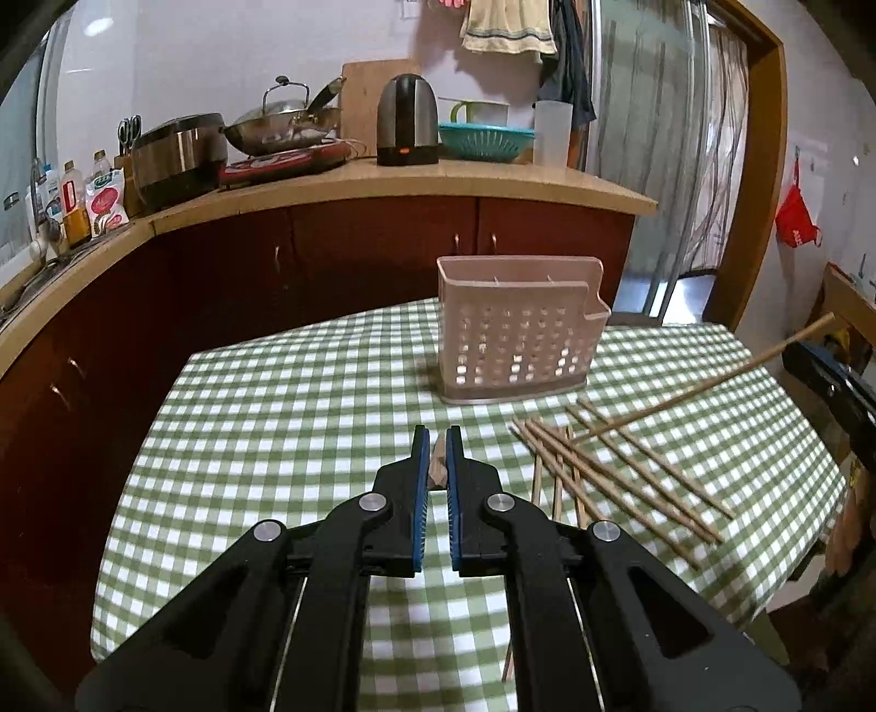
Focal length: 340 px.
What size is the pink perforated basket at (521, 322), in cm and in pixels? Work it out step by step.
Physical size ≈ 15.3 cm
Edges: (523, 255), (526, 396)
Size in the image = √((526 - 523)² + (396 - 255)²) = 141 px
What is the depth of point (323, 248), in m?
0.615
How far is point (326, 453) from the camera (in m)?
0.306
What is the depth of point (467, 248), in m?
0.645
